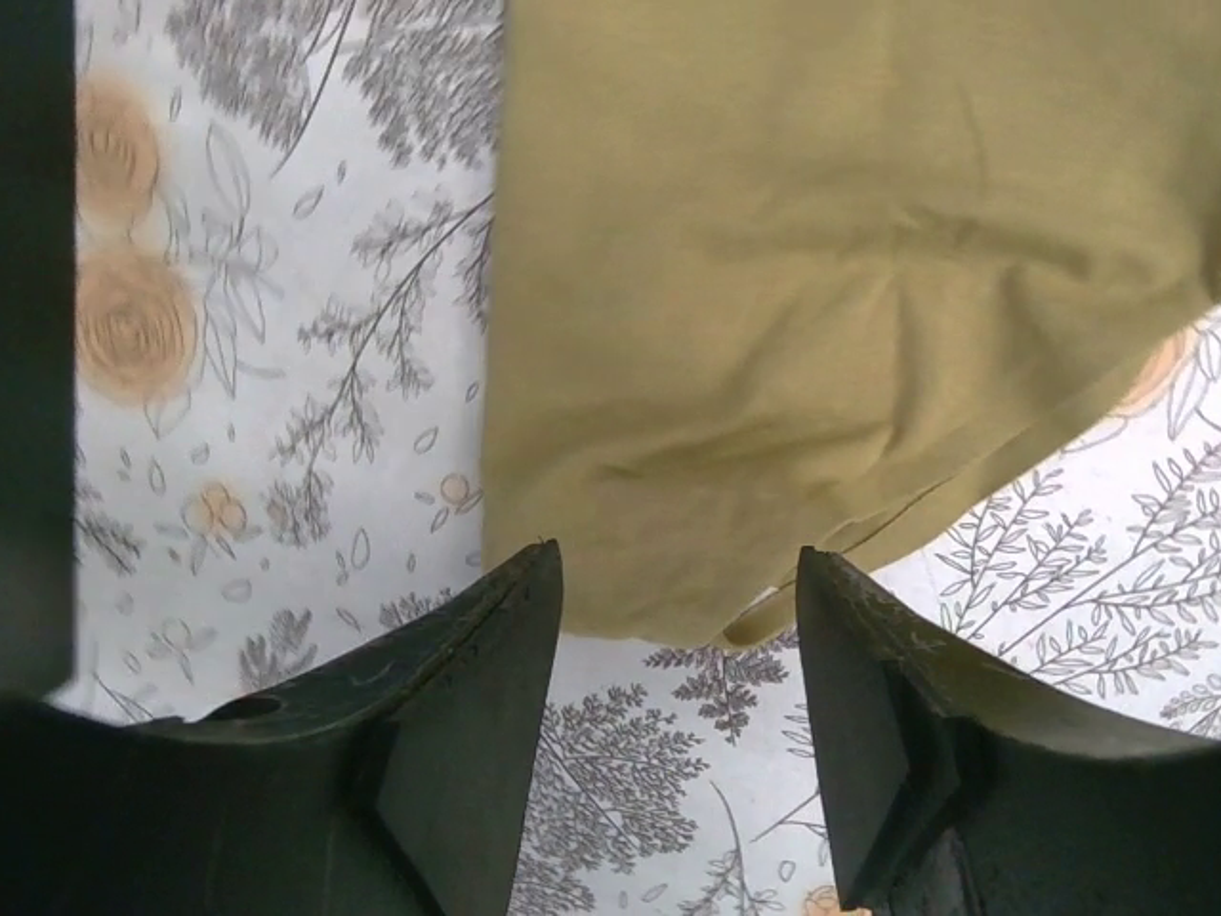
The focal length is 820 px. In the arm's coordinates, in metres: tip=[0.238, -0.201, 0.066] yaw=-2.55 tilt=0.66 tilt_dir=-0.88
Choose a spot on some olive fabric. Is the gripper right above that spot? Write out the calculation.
Olive fabric: pixel (872, 214)
Going straight down, the gripper lands at: (690, 496)
Error right in the picture ≈ 0.040 m
Error up in the picture ≈ 0.066 m
Picture right, in the arm's axes = (cos(yaw), sin(yaw)) = (cos(-2.55), sin(-2.55)) = (-0.830, -0.558)
Picture up, in the arm's axes = (-sin(yaw), cos(yaw)) = (0.558, -0.830)
Move = error right × picture right + error up × picture up = 0.040 × (-0.830, -0.558) + 0.066 × (0.558, -0.830) = (0.004, -0.077) m
Target = tip + move = (0.238, -0.201) + (0.004, -0.077) = (0.242, -0.278) m
Length of the move = √(0.004² + (-0.077)²) = 0.077 m
Lined up (within 0.02 m)? 0.077 ≥ 0.02, so no
